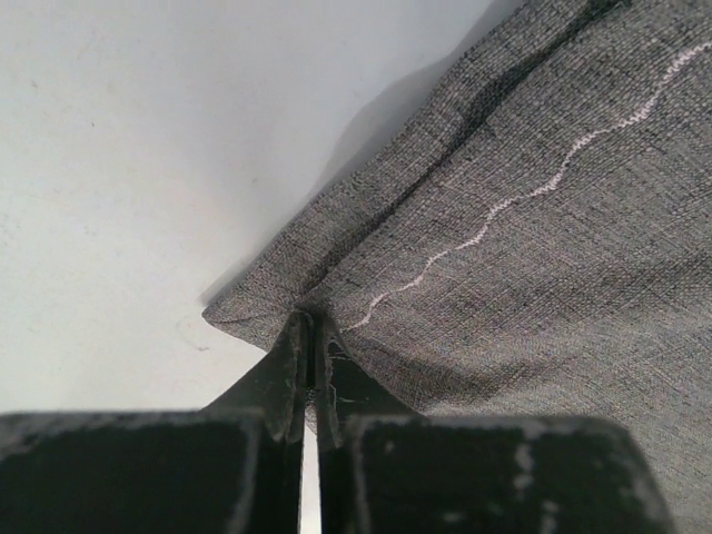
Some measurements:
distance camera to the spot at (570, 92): 10.1 centimeters
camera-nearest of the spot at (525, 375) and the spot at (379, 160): the spot at (379, 160)
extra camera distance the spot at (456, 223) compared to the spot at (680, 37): 2.9 centimeters
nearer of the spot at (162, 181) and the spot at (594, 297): the spot at (162, 181)
